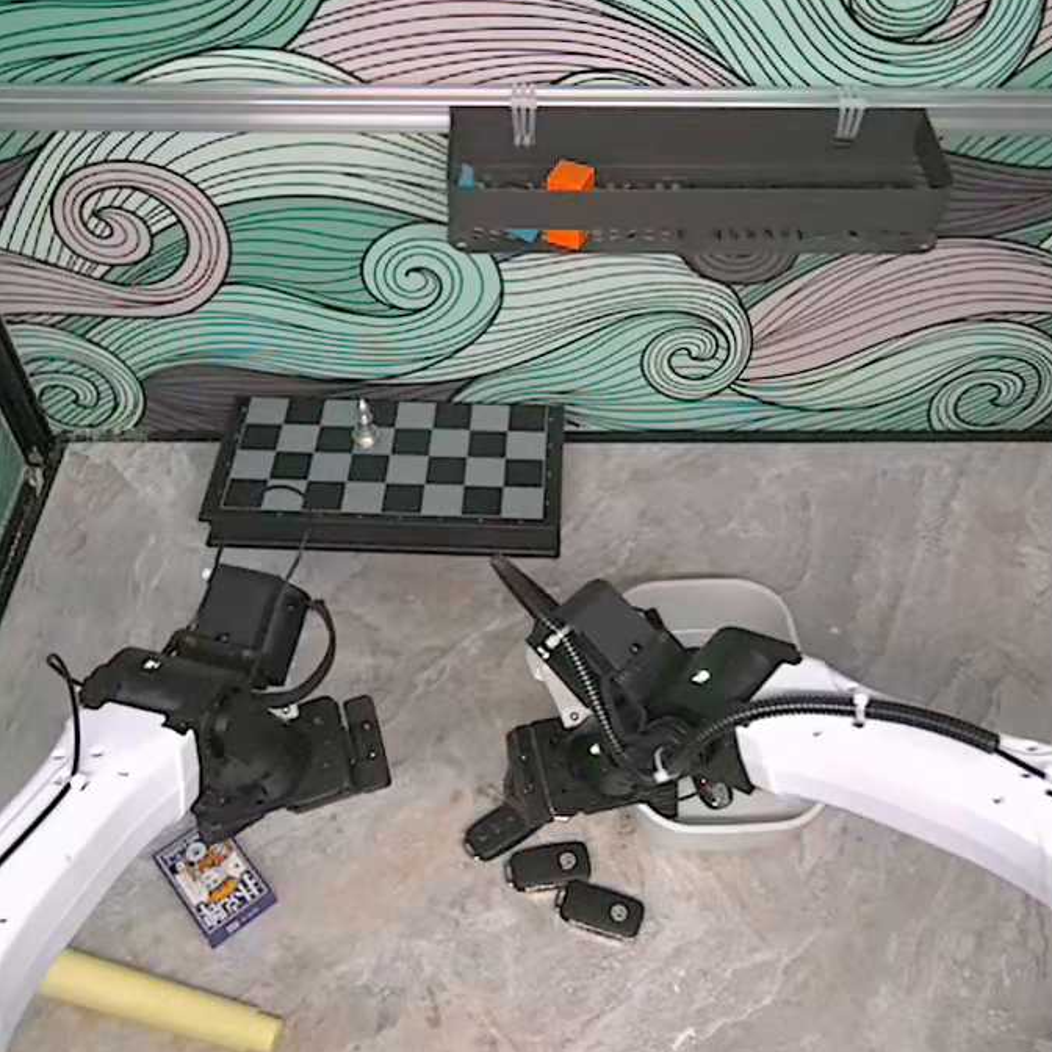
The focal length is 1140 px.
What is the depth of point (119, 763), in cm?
54.8
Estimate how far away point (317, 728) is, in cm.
77.2
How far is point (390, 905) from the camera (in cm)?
90.7
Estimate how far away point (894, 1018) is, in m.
0.853
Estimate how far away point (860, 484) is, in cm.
120.4
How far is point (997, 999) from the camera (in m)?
0.861
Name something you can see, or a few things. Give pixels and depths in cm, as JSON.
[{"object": "black chessboard", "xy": [453, 476], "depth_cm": 115.3}, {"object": "orange block in tray", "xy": [564, 174], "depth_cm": 88.9}, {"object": "yellow flashlight", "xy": [105, 990], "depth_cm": 84.1}]
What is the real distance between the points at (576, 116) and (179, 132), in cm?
35.8
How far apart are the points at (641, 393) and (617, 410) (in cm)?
3.7
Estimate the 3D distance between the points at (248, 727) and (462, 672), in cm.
42.1
